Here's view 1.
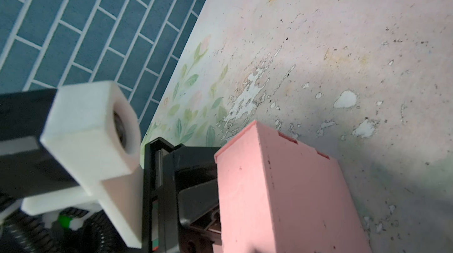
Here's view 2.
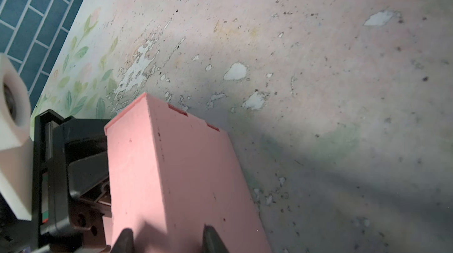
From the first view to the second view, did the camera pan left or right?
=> right
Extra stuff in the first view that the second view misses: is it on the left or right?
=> left
